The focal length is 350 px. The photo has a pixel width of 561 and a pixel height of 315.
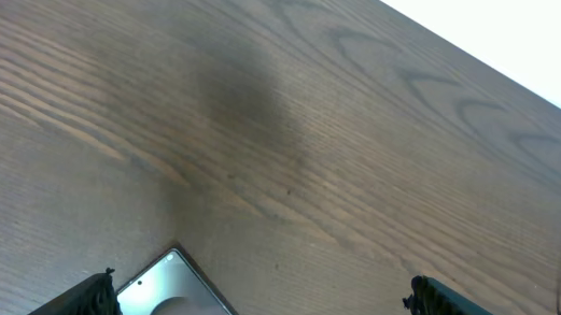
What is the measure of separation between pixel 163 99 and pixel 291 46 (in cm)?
16.8

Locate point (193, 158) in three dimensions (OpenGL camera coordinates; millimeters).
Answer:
(-84, -1, -336)

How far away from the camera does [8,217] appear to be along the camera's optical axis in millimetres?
266

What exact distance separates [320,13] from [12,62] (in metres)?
0.340

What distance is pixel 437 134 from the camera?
468mm

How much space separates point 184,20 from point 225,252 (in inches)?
9.75

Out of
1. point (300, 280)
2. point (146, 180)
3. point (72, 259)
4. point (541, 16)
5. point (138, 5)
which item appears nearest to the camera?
point (72, 259)

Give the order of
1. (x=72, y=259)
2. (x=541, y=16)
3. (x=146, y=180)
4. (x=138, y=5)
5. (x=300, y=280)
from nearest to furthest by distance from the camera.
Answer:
1. (x=72, y=259)
2. (x=146, y=180)
3. (x=300, y=280)
4. (x=138, y=5)
5. (x=541, y=16)

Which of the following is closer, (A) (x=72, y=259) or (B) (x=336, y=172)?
(A) (x=72, y=259)

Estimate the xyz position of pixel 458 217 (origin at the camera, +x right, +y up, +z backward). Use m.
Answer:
(0.221, -0.075, -0.436)

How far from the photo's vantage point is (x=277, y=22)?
42.6 centimetres

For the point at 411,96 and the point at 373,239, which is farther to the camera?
the point at 411,96

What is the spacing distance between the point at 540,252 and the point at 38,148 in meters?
0.601

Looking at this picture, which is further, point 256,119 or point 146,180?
point 256,119

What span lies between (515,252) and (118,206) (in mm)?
481

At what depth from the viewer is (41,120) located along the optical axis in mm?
297

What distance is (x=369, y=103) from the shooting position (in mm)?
440

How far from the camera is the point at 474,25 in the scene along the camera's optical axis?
19.83 inches

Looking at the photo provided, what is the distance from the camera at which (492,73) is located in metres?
0.554

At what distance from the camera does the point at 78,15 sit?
13.31 inches

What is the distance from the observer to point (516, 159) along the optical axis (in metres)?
0.512

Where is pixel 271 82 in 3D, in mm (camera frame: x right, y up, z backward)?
(-10, 84, -396)

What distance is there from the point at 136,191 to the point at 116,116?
0.074 metres
